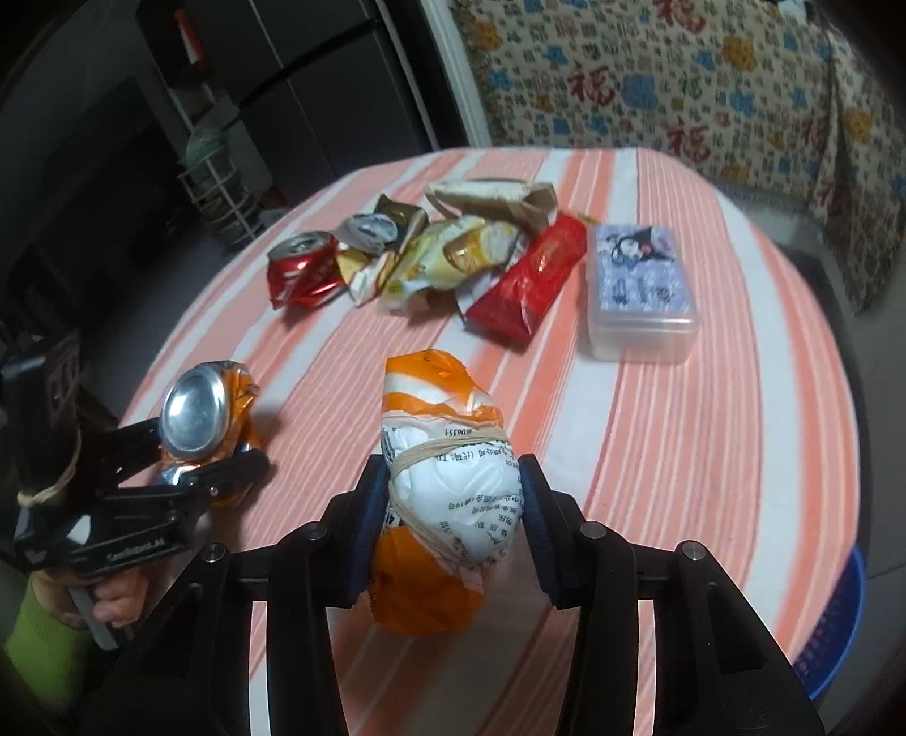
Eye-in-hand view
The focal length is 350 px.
With y pointing up, when moving the mouse from the orange-and-white packet located at <454, 509> to the red wrapper located at <517, 302>, is the vertical offset positive or negative?
A) positive
B) negative
Answer: A) positive
Which side of the photo, top or bottom, should a crop start from so that the red wrapper located at <517, 302> disappears before the orange-and-white packet located at <454, 509>?
A) bottom
B) top
Answer: B) top
If depth is the z coordinate along the optical axis, pointing away from the lens, is the depth of the orange-and-white packet located at <454, 509> lower than that of the red wrapper located at <517, 302>?
A) yes
B) no
Answer: A) yes
